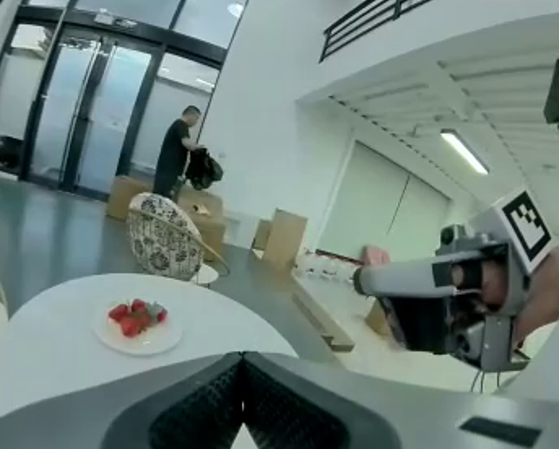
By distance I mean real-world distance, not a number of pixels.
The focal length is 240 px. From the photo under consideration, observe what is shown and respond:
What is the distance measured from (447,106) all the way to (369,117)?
5.885ft

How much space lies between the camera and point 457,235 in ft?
0.75

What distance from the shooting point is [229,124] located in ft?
11.12

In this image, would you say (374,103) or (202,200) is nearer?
(202,200)

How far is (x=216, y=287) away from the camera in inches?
83.74

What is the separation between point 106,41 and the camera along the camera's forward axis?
2587 mm

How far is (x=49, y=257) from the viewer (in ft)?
4.98

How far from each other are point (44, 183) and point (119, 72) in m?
2.07

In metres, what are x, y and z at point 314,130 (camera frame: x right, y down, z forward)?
(0.588, -1.508, 3.878)

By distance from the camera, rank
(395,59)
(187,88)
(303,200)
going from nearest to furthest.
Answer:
1. (395,59)
2. (187,88)
3. (303,200)

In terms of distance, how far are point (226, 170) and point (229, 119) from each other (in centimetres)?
74.6

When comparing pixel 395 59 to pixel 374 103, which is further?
pixel 374 103

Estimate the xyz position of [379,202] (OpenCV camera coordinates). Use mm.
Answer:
(1986, -436, 4807)

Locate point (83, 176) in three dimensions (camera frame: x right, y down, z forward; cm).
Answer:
(-292.5, -76.6, 295.6)

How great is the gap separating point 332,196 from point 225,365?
14.162 feet

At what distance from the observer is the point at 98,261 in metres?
1.86

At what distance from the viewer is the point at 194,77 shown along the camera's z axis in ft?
10.64

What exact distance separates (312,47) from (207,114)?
2.05 meters

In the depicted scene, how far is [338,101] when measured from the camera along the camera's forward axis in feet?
12.75

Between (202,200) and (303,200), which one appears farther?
(303,200)

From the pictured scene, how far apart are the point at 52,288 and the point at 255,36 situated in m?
4.13

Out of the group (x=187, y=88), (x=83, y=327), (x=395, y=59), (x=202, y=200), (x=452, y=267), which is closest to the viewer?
(x=452, y=267)

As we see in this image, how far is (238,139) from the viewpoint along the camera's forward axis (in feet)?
11.40
